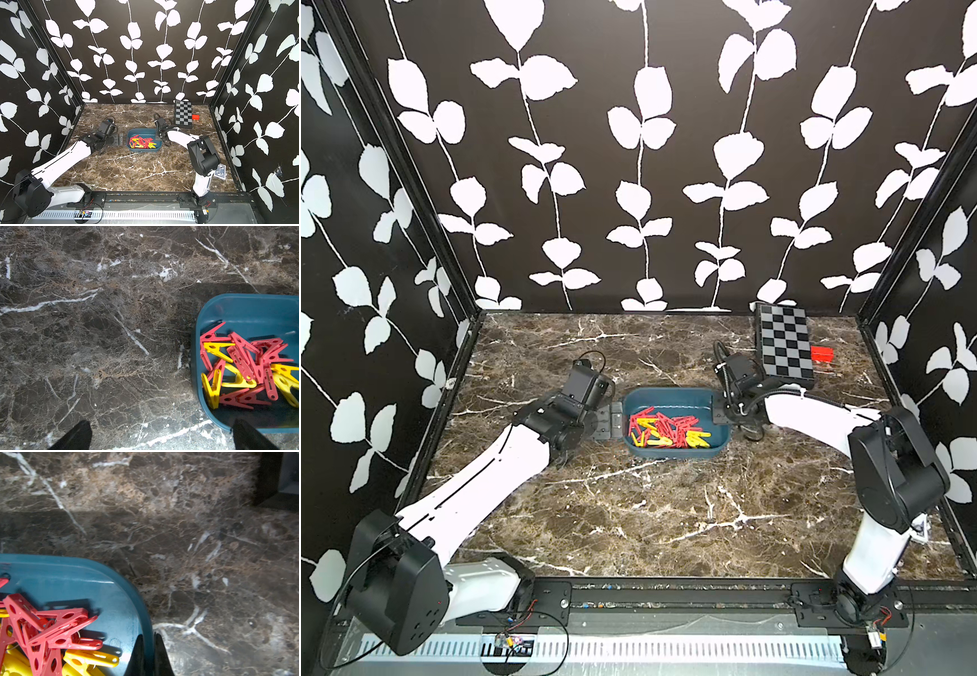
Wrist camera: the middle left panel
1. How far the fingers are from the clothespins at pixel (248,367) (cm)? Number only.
20.1
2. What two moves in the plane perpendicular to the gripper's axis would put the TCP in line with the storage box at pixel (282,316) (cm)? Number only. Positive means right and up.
(+21.4, +1.2)
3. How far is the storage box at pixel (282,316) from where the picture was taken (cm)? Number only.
25.5
